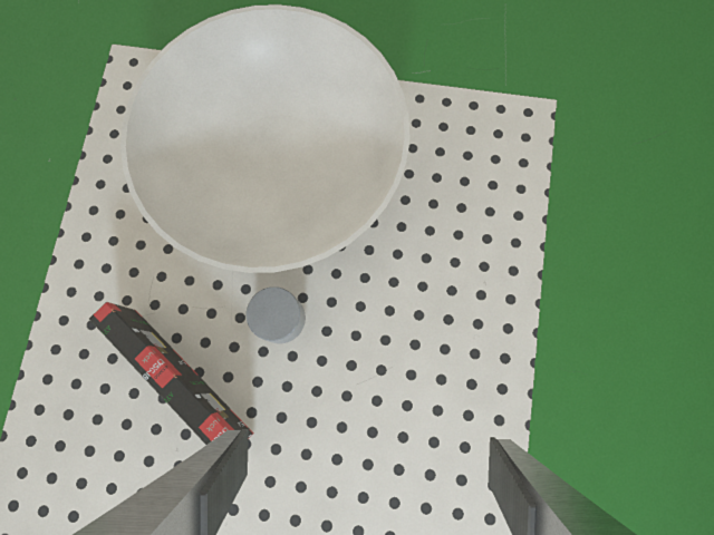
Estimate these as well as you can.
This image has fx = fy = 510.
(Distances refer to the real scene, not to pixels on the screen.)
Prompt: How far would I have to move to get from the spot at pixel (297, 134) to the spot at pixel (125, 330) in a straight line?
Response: 16.1cm.

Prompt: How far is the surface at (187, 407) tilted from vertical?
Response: 90 deg.

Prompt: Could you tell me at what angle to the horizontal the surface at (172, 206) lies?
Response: 53 deg.

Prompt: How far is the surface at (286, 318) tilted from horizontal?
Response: 0 deg.

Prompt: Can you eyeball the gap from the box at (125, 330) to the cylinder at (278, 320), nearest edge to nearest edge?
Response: 4.3cm.

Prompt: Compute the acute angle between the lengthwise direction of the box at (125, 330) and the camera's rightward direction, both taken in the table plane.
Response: 44 deg.

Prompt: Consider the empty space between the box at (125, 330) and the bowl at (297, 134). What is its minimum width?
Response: 4.8cm.

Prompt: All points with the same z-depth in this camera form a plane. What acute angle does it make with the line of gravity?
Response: 78 deg.

